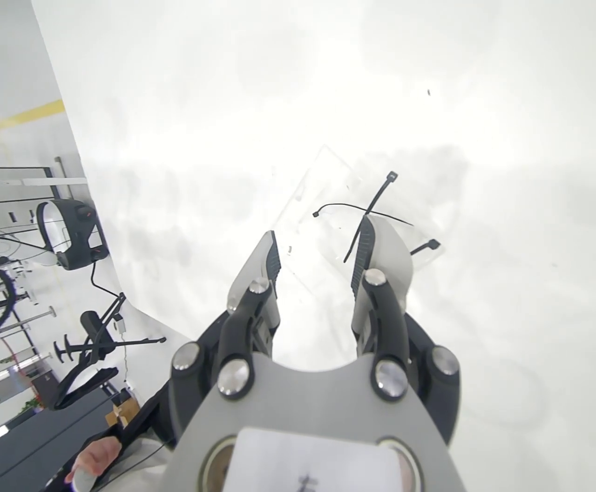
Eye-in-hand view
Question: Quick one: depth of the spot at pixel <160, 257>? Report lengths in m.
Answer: 0.346 m.

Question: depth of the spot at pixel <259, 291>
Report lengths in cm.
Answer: 8.4 cm.

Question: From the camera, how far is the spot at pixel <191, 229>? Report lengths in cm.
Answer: 28.6 cm.

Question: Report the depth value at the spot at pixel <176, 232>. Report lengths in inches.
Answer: 12.0 in.

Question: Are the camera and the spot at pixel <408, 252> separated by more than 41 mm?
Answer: Yes.

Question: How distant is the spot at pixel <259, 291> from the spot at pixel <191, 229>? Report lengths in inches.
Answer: 10.0 in.

